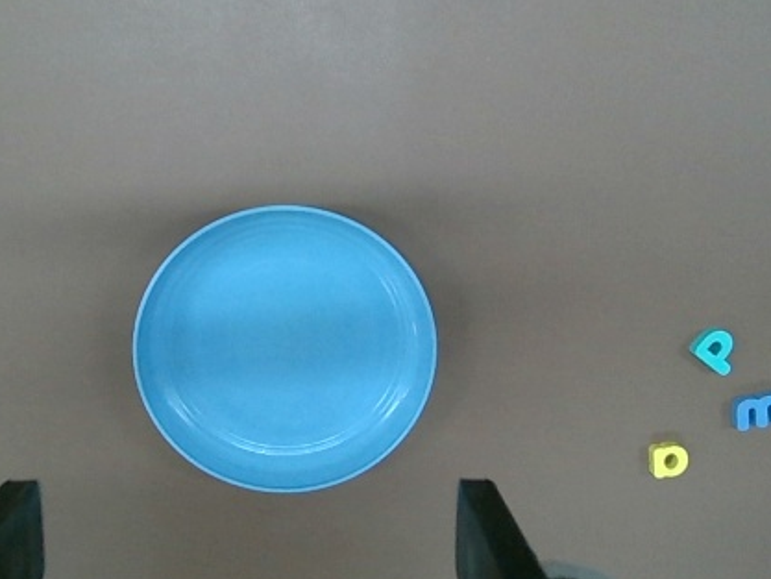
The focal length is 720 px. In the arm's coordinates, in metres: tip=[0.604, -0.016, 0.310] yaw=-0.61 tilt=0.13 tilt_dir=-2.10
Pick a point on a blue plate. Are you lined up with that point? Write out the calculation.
Blue plate: at (287, 339)
Spot straight below the gripper: (274, 223)
Gap right in the picture ≈ 0.006 m
Gap up in the picture ≈ -0.081 m
Picture right, in the arm's axes = (cos(yaw), sin(yaw)) = (cos(-0.61), sin(-0.61)) = (0.820, -0.573)
Picture up, in the arm's axes = (-sin(yaw), cos(yaw)) = (0.573, 0.820)
Move = gap right × picture right + gap up × picture up = 0.006 × (0.820, -0.573) + (-0.081) × (0.573, 0.820) = (-0.041, -0.070) m
Target = tip + move = (0.604, -0.016) + (-0.041, -0.070) = (0.563, -0.086) m
Distance to move = √((-0.041)² + (-0.070)²) = 0.081 m
Lined up (within 0.02 m)? 0.081 ≥ 0.02, so no
